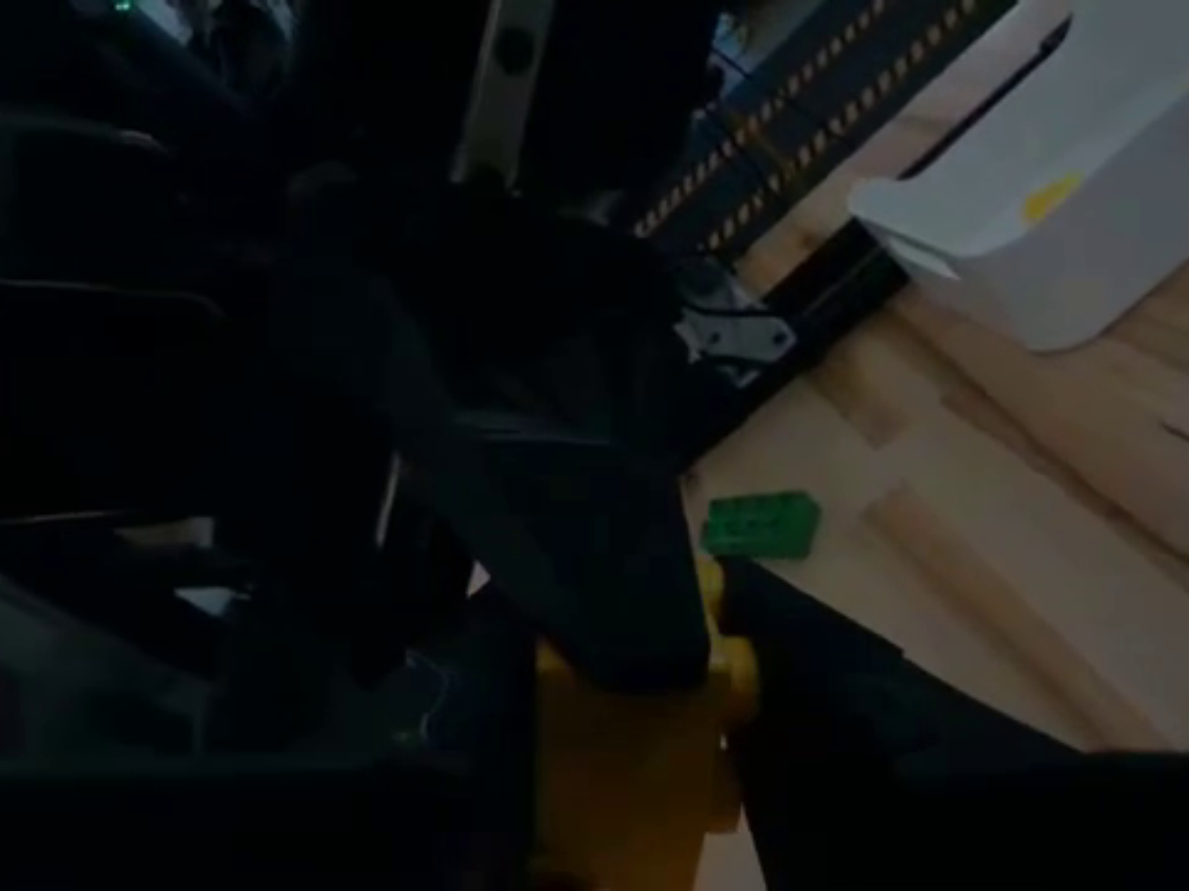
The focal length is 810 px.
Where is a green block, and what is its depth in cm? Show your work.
Location: (761, 528)
Opposite edges: (704, 525), (816, 525)
Span in the image = 816 - 704 = 112 px
Physical span ~ 6.3 cm
Distance from the camera = focal length * physical span / span in the image = 810 * 6.3 / 112 = 45.6 cm
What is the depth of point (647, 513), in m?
0.095
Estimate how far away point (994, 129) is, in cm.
45.6
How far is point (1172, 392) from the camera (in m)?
0.340
